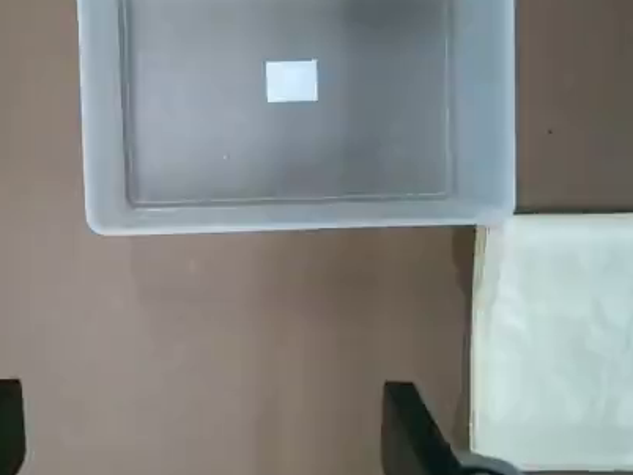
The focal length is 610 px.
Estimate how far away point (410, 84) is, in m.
0.554
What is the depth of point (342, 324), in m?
0.563
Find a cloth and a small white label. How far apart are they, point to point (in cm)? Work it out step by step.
Cloth: at (605, 345), depth: about 55.7 cm
Small white label: at (290, 81), depth: about 55.4 cm
Gap across the image: about 37.8 cm
Depth gap = 55.7 - 55.4 = 0.3 cm
Straight-line distance = sqrt(gap across the image^2 + depth gap^2) = sqrt(37.8^2 + 0.3^2) = 37.8 cm
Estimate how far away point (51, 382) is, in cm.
56.7
